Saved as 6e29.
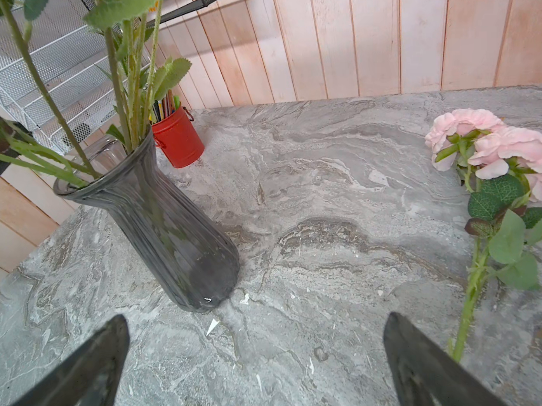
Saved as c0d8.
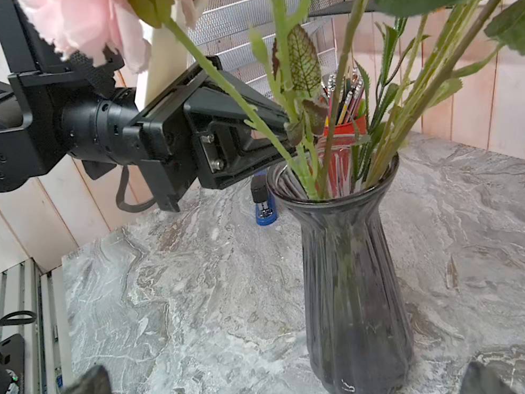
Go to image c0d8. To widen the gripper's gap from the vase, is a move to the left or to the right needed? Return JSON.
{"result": "left"}

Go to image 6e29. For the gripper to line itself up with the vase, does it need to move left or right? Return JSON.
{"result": "left"}

